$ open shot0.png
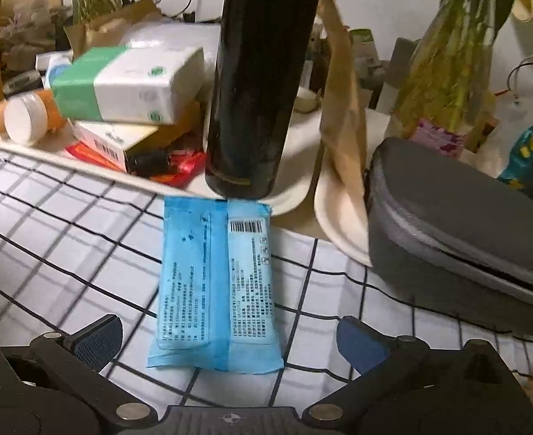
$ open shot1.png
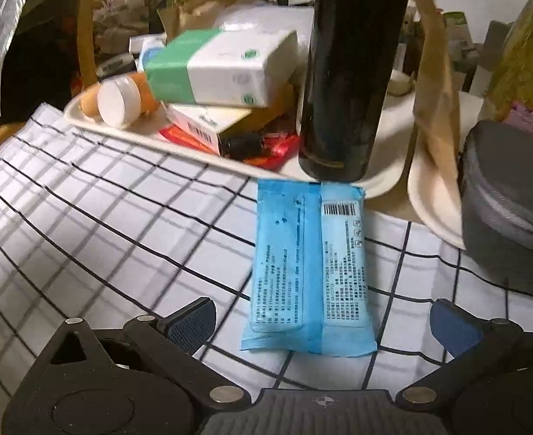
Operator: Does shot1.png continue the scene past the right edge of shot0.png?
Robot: No
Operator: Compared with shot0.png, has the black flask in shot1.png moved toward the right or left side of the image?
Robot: Right
